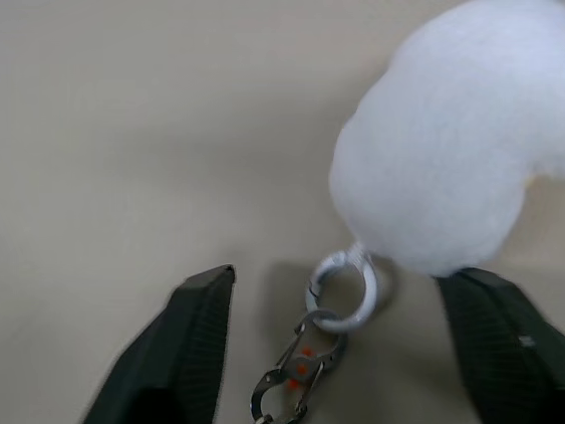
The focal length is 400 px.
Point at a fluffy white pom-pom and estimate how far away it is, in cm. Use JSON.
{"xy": [467, 141], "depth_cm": 8.2}
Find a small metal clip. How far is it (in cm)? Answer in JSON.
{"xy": [291, 382], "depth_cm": 10.5}
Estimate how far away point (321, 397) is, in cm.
10.3
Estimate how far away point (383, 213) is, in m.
0.092
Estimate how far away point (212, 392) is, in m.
0.079
